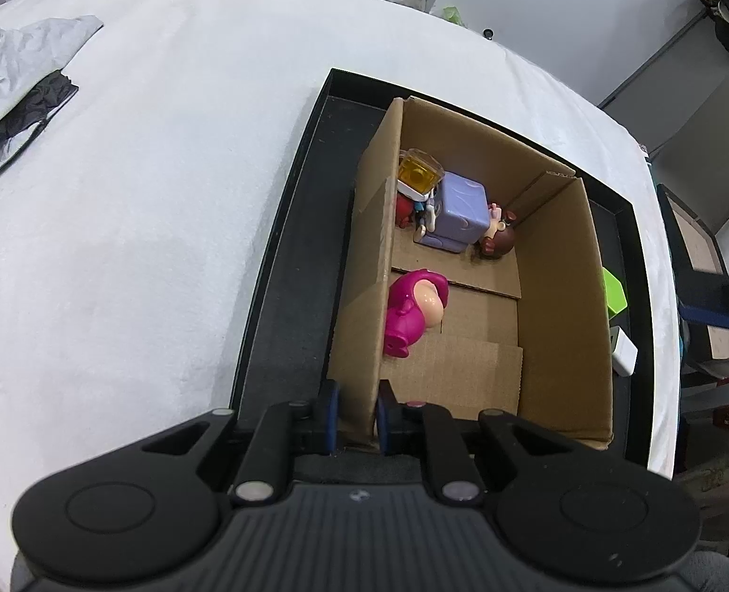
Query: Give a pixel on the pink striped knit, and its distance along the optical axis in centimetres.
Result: not in frame
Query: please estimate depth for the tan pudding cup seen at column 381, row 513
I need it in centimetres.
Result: can't see any tan pudding cup
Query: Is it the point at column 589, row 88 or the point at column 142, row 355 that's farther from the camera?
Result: the point at column 589, row 88
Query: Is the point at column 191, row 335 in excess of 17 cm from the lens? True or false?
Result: true
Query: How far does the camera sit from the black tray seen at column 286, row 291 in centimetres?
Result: 24.4 cm
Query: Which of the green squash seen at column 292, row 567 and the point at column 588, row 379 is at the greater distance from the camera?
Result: no green squash in this image
